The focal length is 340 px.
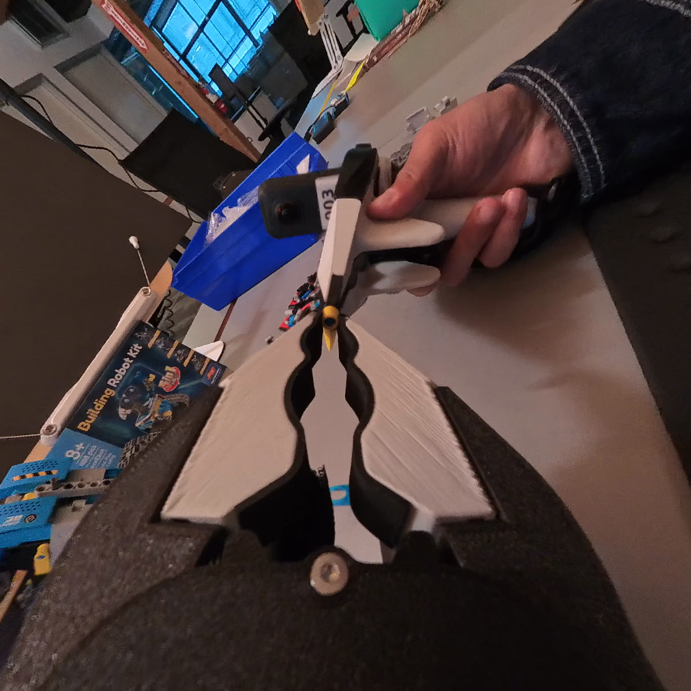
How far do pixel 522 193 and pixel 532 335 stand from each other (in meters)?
0.084

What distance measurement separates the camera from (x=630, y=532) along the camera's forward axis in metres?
0.140

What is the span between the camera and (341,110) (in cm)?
92.5

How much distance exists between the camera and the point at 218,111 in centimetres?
383.8

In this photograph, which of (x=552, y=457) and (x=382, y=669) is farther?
(x=552, y=457)

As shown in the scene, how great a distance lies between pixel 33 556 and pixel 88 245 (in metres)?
0.364

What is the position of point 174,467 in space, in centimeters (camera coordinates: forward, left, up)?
(7.0, 3.6, -2.6)

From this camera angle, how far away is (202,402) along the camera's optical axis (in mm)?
88

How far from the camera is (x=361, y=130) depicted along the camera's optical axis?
0.709 meters

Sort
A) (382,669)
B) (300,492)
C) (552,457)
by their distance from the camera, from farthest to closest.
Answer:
1. (552,457)
2. (300,492)
3. (382,669)

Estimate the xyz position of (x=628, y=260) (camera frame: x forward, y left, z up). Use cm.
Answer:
(18.8, -14.9, 4.5)

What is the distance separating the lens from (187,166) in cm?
139.7

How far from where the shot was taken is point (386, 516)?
0.070 m

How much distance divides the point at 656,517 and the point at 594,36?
0.790 feet

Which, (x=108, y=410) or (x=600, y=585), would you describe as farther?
(x=108, y=410)

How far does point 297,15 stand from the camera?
2.840 metres

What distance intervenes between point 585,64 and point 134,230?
20.00 inches

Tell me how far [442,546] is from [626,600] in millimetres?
129

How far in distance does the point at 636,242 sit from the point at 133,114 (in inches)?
241.88

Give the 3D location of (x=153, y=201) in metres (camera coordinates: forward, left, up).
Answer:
(0.500, 0.284, 0.211)

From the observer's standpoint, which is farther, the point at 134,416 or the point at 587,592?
the point at 134,416

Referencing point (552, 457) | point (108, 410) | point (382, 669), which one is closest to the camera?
point (382, 669)

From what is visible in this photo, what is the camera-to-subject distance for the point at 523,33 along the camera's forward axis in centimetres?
46.5
